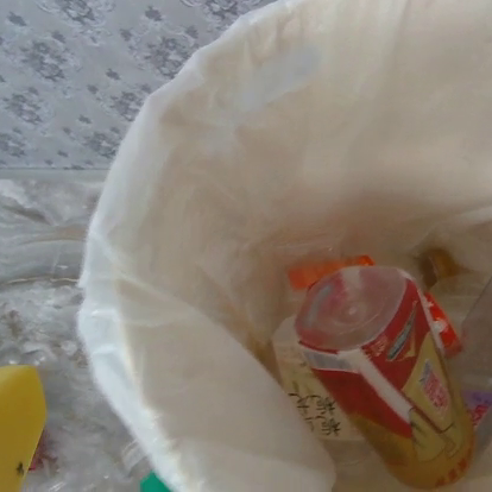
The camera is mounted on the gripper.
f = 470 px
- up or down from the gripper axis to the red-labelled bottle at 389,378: down
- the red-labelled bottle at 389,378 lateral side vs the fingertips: right
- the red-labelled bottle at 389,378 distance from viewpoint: 25 centimetres
